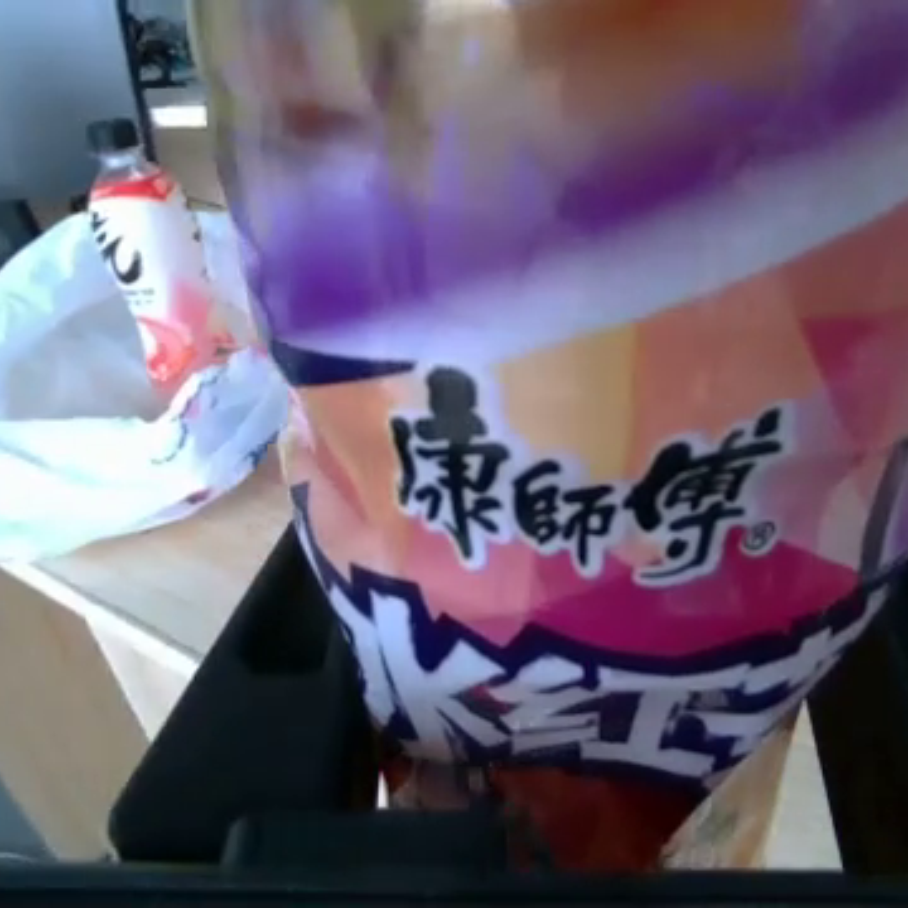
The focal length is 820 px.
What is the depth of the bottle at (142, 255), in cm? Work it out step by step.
True span ~ 6.1 cm
Endpoints: (110, 268), (197, 234)
Span in the image = sqrt((197 - 110)**2 + (268 - 234)**2) = 93 px
Depth = focal length * true span / span in the image = 820 * 6.1 / 93 = 53.8 cm
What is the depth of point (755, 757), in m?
0.084
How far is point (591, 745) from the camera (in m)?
0.076
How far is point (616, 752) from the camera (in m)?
0.077
